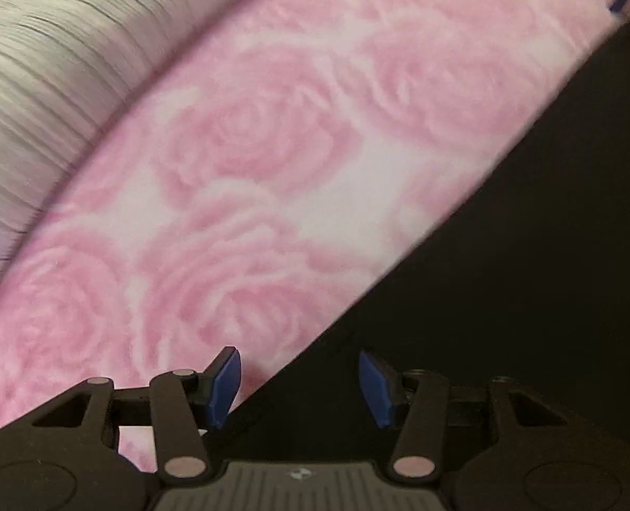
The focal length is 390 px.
The camera is separated from the spot at (440, 253) by 16.4 centimetres.
The camera is separated from the spot at (600, 195) by 15.6 centimetres.
The camera is separated from the spot at (228, 61) by 24.0 centimetres.
The camera is separated from the spot at (481, 279) by 15.5 centimetres.
The camera is separated from the spot at (299, 359) by 15.6 centimetres.
The camera is separated from the spot at (570, 285) by 14.6 centimetres.
